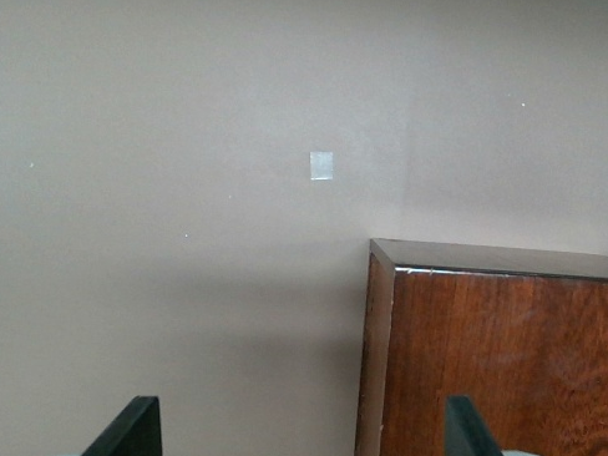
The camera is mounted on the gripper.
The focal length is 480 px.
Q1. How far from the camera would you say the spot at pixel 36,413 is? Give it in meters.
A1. 0.559

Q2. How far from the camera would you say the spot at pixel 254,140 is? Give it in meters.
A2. 0.528

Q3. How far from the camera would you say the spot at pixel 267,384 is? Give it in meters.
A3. 0.545

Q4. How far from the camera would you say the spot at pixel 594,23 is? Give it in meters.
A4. 0.503

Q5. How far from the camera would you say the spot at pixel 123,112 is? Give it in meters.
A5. 0.533

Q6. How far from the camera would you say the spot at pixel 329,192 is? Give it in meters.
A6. 0.529

